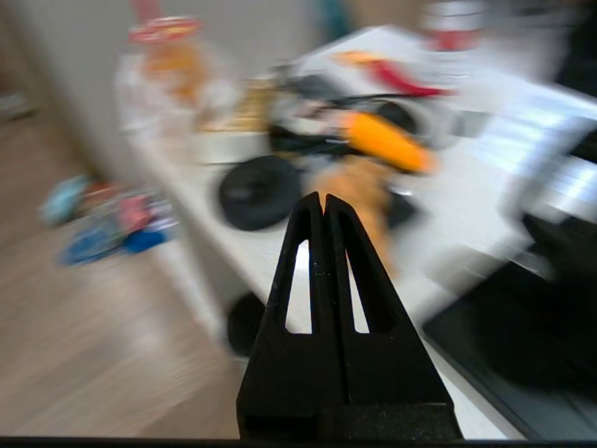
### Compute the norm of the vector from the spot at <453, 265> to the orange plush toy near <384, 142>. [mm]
184 millimeters

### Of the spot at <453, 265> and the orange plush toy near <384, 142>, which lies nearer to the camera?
the spot at <453, 265>

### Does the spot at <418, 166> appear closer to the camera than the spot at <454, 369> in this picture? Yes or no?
no

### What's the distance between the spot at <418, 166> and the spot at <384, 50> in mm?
324 millimeters

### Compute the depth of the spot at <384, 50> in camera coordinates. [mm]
754 millimeters

